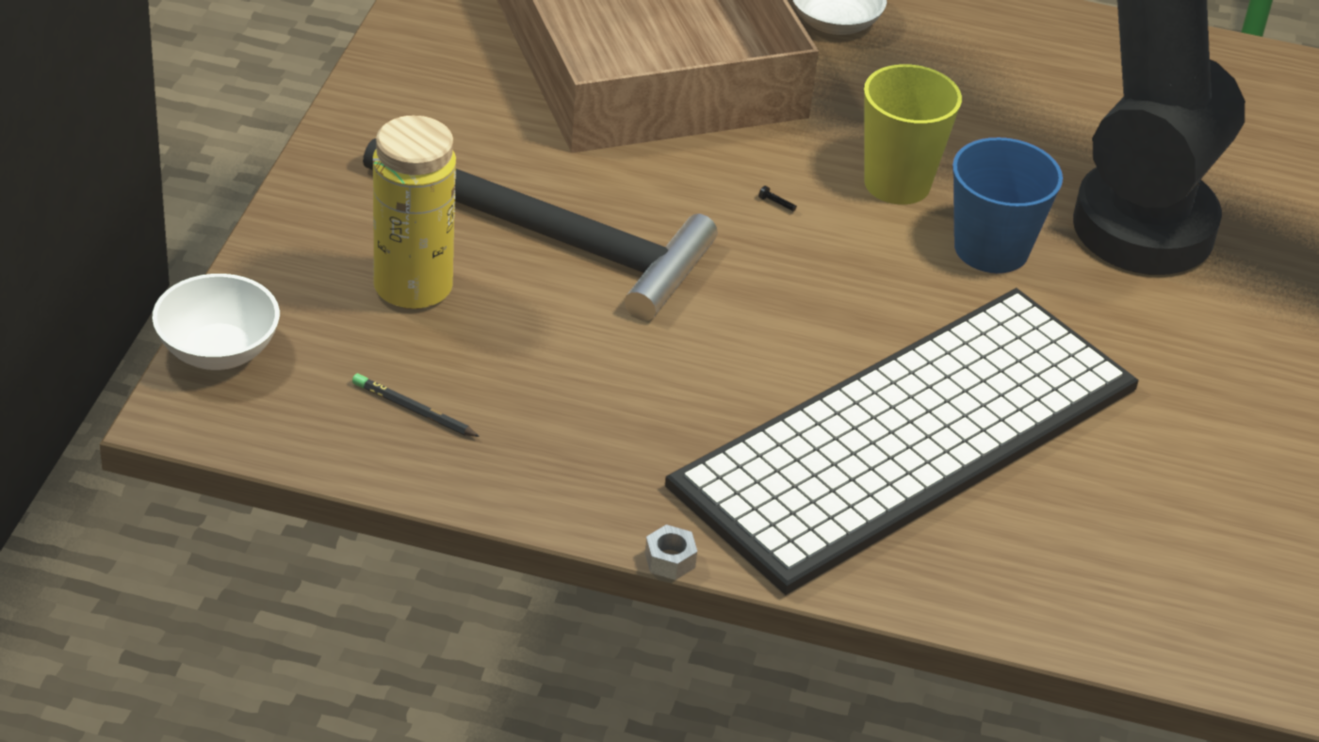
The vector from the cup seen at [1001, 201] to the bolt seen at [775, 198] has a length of 0.18 m.
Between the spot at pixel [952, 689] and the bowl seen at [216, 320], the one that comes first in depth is the bowl seen at [216, 320].
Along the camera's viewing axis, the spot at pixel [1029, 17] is 2.31 m out.
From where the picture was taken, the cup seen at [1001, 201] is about 2.07 m away.
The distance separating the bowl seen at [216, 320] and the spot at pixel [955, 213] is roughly 0.58 m.
